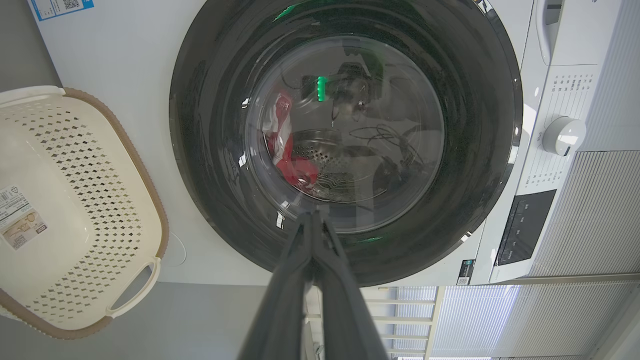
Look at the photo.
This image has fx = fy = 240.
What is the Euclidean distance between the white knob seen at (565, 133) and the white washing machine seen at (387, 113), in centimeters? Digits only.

25.8

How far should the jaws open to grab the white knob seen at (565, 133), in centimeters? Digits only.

5.5

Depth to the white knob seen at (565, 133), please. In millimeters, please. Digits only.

337

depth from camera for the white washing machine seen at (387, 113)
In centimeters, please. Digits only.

36.6

